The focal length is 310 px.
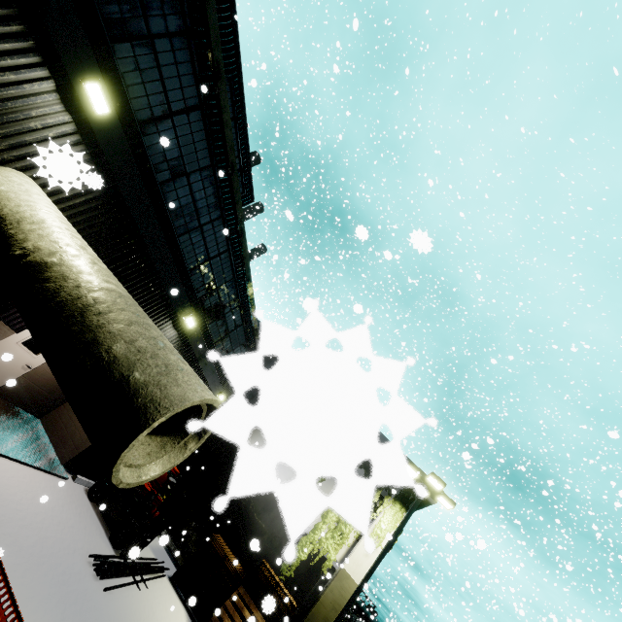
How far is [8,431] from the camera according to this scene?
8242 mm

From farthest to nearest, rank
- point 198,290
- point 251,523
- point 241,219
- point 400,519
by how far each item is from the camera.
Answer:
point 251,523, point 400,519, point 198,290, point 241,219

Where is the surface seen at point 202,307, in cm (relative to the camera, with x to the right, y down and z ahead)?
(-360, -11, 1034)

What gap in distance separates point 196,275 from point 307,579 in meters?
17.7

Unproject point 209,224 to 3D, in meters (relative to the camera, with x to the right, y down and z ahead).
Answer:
(-2.80, -2.37, 8.56)

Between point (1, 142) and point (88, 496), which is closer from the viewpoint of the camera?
point (1, 142)

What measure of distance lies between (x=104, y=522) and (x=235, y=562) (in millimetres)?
6006

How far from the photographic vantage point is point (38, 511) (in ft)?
23.8

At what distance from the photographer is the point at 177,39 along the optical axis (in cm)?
563

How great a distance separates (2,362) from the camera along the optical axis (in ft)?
28.3

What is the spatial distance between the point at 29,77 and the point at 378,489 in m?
18.3

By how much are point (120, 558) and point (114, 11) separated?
42.0 ft

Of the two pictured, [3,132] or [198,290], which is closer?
[3,132]

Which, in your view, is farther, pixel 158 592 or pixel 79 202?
pixel 158 592

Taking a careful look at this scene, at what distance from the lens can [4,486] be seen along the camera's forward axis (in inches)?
267

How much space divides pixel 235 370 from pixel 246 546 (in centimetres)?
2217

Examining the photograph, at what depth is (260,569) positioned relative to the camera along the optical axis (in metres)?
11.9

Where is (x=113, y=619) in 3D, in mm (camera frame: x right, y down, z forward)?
(-4496, 7015, 7070)

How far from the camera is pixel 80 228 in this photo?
243 inches

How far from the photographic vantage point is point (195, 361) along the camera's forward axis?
11.6 metres

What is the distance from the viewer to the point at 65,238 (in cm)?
399

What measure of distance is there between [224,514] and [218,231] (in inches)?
686

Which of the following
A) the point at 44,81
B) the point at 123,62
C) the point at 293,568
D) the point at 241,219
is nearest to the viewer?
the point at 44,81
